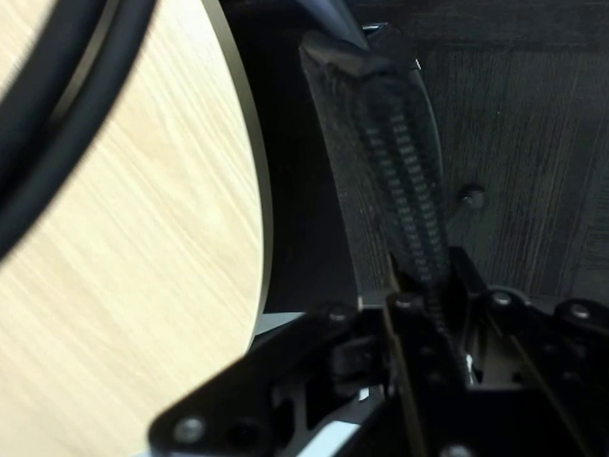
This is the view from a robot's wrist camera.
Question: the depth at pixel (585, 225) in cm?
Answer: Approximately 109 centimeters.

Question: How much is the distance from pixel (62, 355) to pixel (233, 108) in cm?
Answer: About 37 centimeters, straight-line.

Question: What's the z-distance of pixel (99, 361) from the camera in cm?
Answer: Approximately 53 centimeters.

Question: Distance of pixel (179, 179) from the lens in cm?
Answer: Roughly 40 centimeters.

Question: Can you estimate how far pixel (179, 179) is from pixel (417, 53) in cm?
Answer: It's about 77 centimeters.

Question: Distance, pixel (585, 225) to pixel (570, 407) in cm?
Answer: Approximately 120 centimeters.

Question: Tell me how far into the scene pixel (233, 108) sits, measured from the camera. Give it in cm.
Answer: Its depth is about 36 centimeters.

Question: Tell me the distance from the viewpoint to pixel (62, 355). Give it in cm.
Answer: Approximately 54 centimeters.

